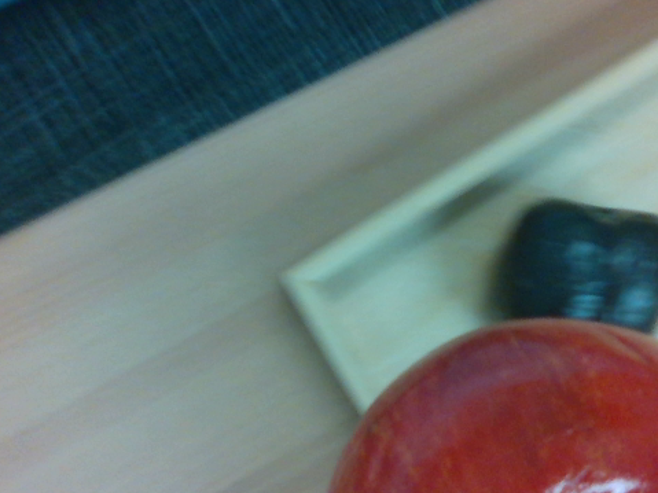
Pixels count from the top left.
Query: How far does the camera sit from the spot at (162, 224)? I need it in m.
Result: roughly 0.317 meters
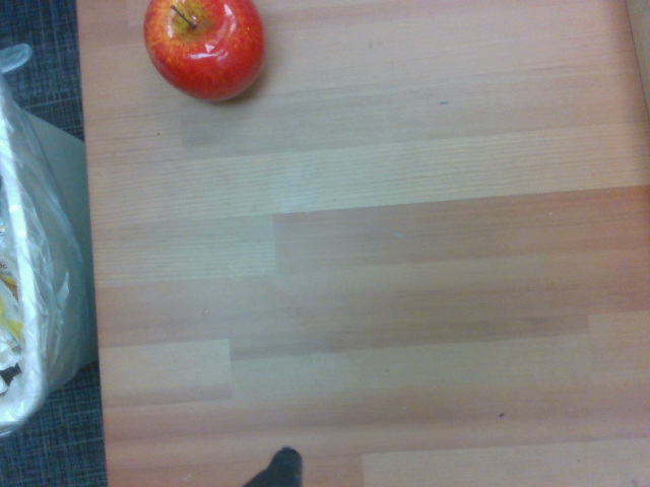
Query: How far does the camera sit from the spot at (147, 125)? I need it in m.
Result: roughly 0.424 meters
